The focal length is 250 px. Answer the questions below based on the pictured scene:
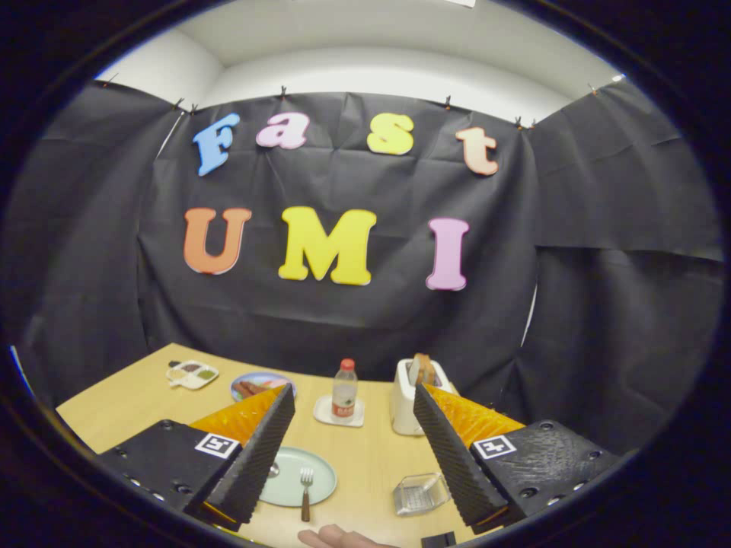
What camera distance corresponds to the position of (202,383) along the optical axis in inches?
21.86

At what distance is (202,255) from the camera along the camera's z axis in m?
0.852

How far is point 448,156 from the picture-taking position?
2.923ft

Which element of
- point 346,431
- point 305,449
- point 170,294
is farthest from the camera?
point 170,294

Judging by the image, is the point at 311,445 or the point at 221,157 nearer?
the point at 311,445

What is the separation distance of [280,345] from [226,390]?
1.090 feet

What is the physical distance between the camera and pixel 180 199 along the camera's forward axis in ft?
2.720

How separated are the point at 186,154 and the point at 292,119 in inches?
22.38

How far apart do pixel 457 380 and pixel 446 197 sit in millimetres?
873

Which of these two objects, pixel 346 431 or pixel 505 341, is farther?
pixel 505 341

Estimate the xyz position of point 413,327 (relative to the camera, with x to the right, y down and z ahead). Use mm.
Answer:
(182, 233, 903)

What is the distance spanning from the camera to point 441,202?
2.959 ft

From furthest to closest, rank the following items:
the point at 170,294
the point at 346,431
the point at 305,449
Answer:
the point at 170,294 → the point at 346,431 → the point at 305,449

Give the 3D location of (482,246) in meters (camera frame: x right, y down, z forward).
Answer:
(0.468, -0.126, 0.901)

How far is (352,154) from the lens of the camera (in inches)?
34.76

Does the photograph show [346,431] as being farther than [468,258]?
No

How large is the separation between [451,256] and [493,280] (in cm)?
21.3

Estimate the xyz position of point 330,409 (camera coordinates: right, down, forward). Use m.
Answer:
(-0.097, 0.432, 0.582)

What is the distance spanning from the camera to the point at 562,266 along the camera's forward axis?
2.307ft

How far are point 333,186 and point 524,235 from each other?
0.814 m

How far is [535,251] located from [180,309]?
5.118 feet

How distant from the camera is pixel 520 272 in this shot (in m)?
0.866

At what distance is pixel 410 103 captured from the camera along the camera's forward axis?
0.877 m
